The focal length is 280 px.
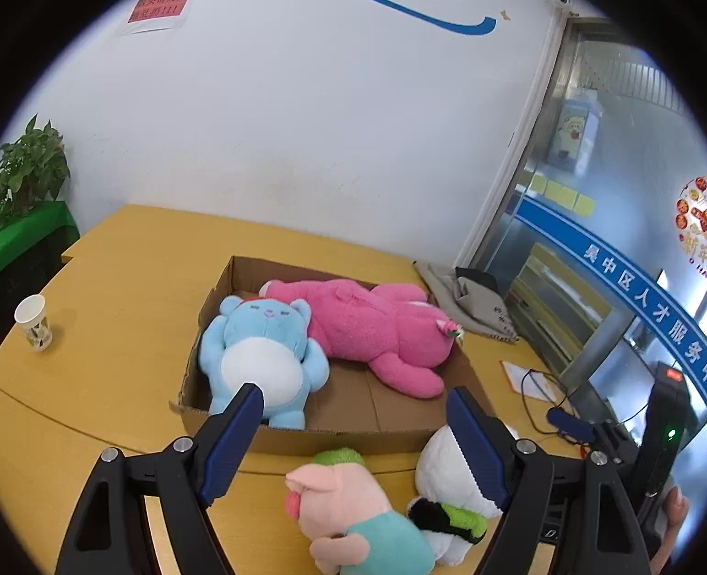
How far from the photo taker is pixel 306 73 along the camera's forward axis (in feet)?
2.06

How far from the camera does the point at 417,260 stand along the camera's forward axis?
1.04 m

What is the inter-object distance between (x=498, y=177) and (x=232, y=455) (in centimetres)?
111.7

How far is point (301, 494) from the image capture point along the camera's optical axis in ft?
0.73

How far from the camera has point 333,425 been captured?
35.8cm

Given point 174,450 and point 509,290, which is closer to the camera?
point 174,450

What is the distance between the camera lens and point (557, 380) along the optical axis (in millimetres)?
658

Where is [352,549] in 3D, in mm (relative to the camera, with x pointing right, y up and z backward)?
(0, -221, -162)

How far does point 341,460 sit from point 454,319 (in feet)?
1.83

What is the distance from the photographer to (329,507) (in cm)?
20.0

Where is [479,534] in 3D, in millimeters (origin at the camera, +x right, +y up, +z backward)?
(146, -278, -205)

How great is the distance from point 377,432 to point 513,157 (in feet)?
3.44

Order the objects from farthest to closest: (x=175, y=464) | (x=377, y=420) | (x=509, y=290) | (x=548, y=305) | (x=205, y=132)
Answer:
(x=509, y=290) → (x=548, y=305) → (x=205, y=132) → (x=377, y=420) → (x=175, y=464)

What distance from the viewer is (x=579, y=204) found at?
26.76 inches

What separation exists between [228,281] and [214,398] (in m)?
0.25

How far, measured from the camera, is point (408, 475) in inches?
12.82

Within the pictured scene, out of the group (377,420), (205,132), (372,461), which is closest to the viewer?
(372,461)

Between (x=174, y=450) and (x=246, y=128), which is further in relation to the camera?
(x=246, y=128)

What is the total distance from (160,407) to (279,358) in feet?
0.60

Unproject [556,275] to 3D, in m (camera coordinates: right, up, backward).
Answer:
(0.673, 0.053, -0.763)

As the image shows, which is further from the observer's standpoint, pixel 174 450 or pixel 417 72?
pixel 417 72

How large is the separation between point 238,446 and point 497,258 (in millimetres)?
1153

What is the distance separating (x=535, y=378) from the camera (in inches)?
24.88
